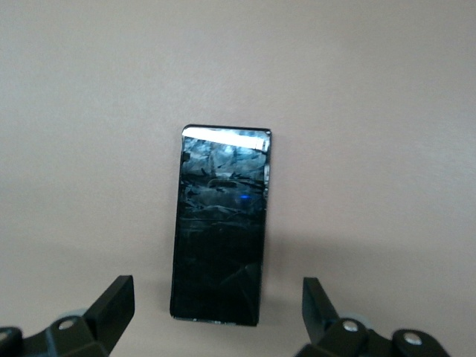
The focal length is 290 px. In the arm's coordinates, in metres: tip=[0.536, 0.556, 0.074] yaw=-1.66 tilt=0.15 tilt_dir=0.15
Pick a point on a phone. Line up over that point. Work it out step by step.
Phone: at (221, 237)
Where the gripper would land: (228, 258)
Gap right in the image ~ -0.005 m
Gap up in the image ~ 0.017 m
Image right, in the arm's axes = (cos(yaw), sin(yaw)) = (cos(-1.66), sin(-1.66)) = (-0.089, -0.996)
Image up, in the arm's axes = (-sin(yaw), cos(yaw)) = (0.996, -0.089)
Move = gap right * image right + gap up * image up = -0.005 * (-0.089, -0.996) + 0.017 * (0.996, -0.089) = (0.017, 0.003) m
Goal = tip + move = (0.536, 0.556) + (0.017, 0.003) = (0.553, 0.559) m
Length of the move = sqrt(0.017**2 + 0.003**2) = 0.017 m
Lined up before the move (within 0.02 m)? 0.017 < 0.02, so yes
